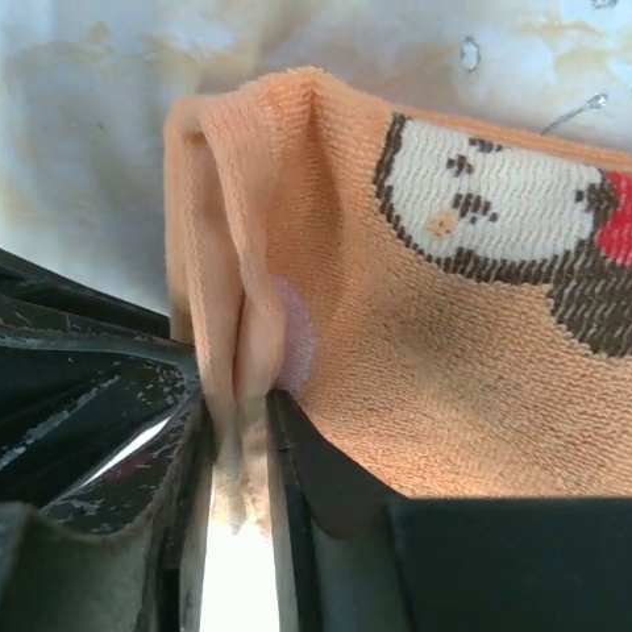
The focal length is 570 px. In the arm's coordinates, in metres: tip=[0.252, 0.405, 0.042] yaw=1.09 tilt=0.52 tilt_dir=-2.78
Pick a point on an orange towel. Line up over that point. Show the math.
Orange towel: at (519, 299)
Spot straight below the gripper: (243, 398)
Offset right in the picture ≈ 0.058 m
Offset up in the picture ≈ 0.042 m
Picture right, in the arm's axes = (cos(yaw), sin(yaw)) = (cos(1.09), sin(1.09)) = (0.462, 0.887)
Picture up, in the arm's axes = (-sin(yaw), cos(yaw)) = (-0.887, 0.462)
Move = offset right * picture right + offset up * picture up = 0.058 * (0.462, 0.887) + 0.042 * (-0.887, 0.462) = (-0.010, 0.071) m
Goal = tip + move = (0.252, 0.405) + (-0.010, 0.071) = (0.242, 0.476) m
Distance to move = sqrt((-0.010)^2 + 0.071^2) = 0.072 m
Lined up already (within 0.02 m)? 0.072 >= 0.02, so no
